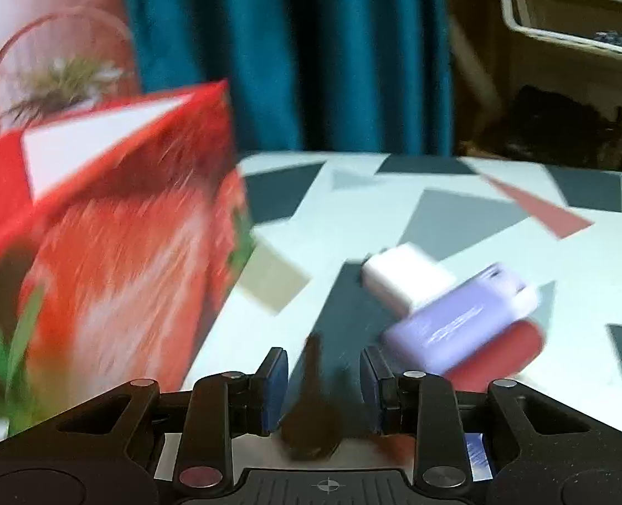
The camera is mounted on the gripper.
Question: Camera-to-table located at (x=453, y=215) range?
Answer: 338 millimetres.

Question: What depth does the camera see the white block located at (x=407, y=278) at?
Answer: 240 millimetres.

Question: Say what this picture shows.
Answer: It shows a black gripper over a geometric-patterned table with a few small items, a large red package on the left and a teal curtain behind.

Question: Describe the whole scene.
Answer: A black two-fingered gripper reaches over a table covered in a pattern of white, grey, dark and reddish geometric shapes. A white block-like item, a purple item and a red cylindrical item lie close together on the right, a brown spoon-shaped object is between the gripper's fingers, and a large red box or package with a picture on it stands on the left. A teal curtain hangs behind the table, with a dim area and a white-rimmed rack or basket at the upper right.

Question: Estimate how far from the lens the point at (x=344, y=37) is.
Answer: 460 millimetres.

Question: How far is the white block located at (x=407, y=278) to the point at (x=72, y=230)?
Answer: 181 millimetres.

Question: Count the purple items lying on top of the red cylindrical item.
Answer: There is one purple item.

